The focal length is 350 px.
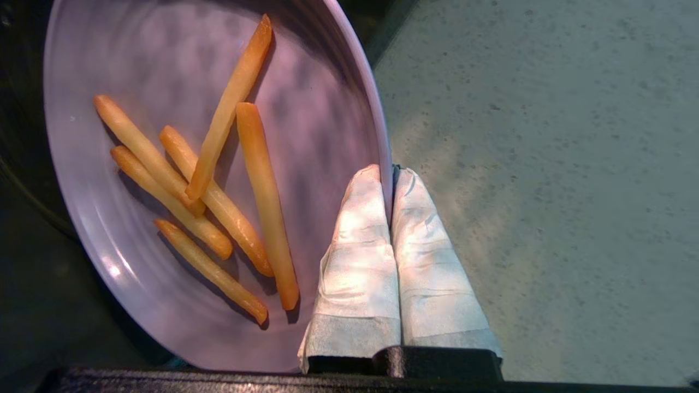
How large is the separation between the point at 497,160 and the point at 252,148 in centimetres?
14.7

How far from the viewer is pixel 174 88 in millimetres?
173

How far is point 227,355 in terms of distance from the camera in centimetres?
17.8

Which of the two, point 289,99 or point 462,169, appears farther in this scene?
point 462,169

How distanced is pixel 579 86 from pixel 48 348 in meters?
0.366

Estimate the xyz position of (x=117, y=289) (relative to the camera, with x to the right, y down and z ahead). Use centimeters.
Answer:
(-12.6, 4.9, 18.8)

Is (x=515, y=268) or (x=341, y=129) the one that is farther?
(x=515, y=268)

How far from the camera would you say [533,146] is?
0.209 m

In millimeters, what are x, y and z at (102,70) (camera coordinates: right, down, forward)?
(-125, -64, 175)

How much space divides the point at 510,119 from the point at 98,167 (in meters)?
0.236

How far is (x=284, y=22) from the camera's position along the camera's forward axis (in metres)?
0.147

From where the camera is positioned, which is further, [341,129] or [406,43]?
[406,43]

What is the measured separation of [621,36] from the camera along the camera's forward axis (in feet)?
0.601

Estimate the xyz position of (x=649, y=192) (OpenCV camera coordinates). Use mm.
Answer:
(166, -3, 193)

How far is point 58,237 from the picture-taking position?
268 millimetres

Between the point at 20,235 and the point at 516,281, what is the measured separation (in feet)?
1.168

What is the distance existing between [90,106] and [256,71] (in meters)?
0.099

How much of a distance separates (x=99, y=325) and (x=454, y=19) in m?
0.317

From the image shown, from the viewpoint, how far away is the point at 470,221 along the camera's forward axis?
0.758ft

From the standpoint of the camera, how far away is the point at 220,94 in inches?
6.54

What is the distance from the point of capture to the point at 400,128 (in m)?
0.233
